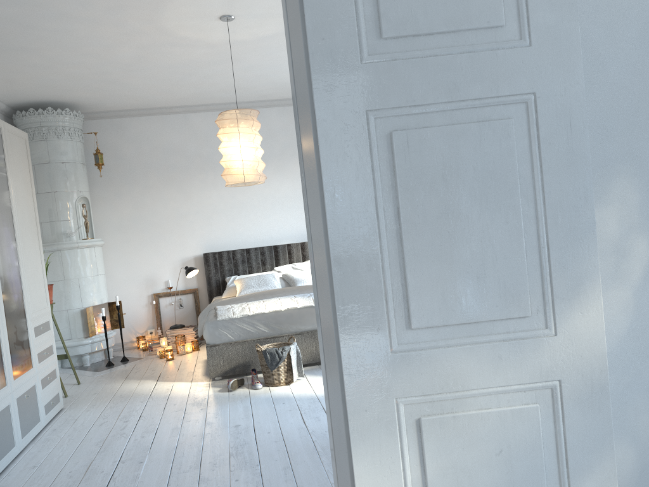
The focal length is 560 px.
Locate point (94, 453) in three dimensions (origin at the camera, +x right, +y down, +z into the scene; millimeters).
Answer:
(-1391, 1206, 3394)

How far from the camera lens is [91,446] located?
353 centimetres

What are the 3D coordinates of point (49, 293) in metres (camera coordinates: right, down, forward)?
(-2.51, 0.37, 5.14)

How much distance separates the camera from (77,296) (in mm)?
5934

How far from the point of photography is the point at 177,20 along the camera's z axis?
4096 mm

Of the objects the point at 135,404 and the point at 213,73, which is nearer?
the point at 135,404

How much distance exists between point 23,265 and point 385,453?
11.3 feet

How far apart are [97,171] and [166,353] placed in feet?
7.82

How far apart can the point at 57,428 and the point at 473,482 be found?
3467mm

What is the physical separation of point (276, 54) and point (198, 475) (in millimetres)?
3699

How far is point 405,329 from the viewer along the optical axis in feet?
4.63

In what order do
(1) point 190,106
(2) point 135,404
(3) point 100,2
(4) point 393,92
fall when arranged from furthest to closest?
(1) point 190,106 > (2) point 135,404 > (3) point 100,2 > (4) point 393,92

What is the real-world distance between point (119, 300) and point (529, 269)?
612 centimetres

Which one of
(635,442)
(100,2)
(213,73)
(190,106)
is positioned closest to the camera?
(635,442)

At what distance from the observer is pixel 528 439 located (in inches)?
55.9

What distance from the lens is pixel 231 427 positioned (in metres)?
3.60

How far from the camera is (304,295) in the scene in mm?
5096

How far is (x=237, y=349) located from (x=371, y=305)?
3578 millimetres

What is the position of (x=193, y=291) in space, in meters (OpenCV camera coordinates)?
(-1.59, 0.46, 6.84)

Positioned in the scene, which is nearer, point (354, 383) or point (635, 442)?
point (354, 383)

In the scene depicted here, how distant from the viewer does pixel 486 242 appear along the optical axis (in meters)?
1.39

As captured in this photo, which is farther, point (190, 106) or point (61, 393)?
point (190, 106)

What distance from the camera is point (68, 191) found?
5.96 meters
